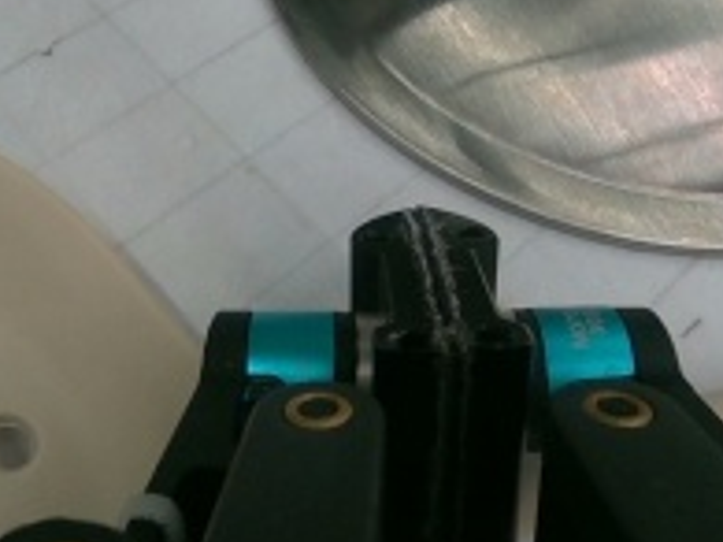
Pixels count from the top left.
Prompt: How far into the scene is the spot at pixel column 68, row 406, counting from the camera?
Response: about 9.8 cm

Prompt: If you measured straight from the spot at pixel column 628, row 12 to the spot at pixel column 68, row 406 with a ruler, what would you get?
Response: about 11.1 cm

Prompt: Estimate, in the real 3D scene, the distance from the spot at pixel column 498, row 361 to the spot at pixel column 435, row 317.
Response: about 0.7 cm

